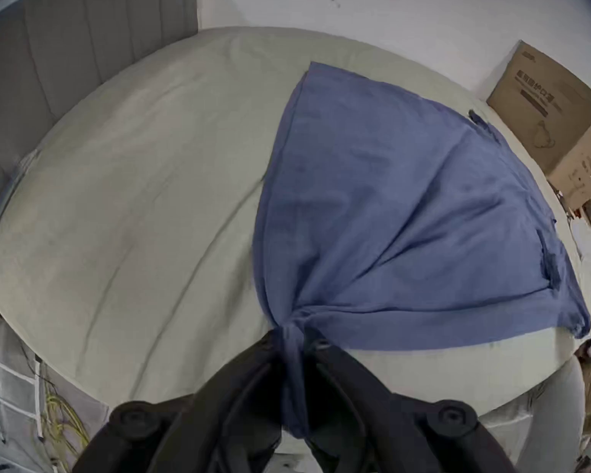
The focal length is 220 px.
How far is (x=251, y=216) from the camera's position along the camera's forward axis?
0.510 ft

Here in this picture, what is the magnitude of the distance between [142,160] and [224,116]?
10.2cm

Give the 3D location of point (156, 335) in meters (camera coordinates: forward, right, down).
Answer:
(0.108, -0.086, 0.061)

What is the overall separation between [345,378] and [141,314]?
0.415ft

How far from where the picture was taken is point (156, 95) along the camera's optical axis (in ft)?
0.786

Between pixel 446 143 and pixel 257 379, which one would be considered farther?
pixel 446 143

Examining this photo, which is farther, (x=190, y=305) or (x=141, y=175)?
(x=141, y=175)

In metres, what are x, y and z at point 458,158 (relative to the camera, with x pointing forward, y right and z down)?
(0.244, 0.235, -0.113)

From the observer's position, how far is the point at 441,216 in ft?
0.594

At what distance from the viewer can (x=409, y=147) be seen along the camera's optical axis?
22.9 centimetres

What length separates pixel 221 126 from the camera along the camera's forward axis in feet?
0.670

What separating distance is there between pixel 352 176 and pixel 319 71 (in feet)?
0.929

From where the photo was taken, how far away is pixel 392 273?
6.03 inches

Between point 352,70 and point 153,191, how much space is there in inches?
17.42

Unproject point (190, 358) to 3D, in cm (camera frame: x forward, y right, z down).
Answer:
(10.7, -6.3, 7.3)

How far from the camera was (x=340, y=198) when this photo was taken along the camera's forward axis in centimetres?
17.1

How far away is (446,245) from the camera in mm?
170

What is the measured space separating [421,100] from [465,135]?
4.21 inches

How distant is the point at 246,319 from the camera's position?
0.126 m

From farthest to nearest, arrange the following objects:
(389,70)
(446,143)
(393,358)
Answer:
1. (389,70)
2. (446,143)
3. (393,358)

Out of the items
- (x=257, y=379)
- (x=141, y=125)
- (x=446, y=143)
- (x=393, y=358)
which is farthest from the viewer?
(x=446, y=143)

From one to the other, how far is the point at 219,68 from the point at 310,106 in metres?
0.210

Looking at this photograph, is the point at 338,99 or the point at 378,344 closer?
the point at 378,344
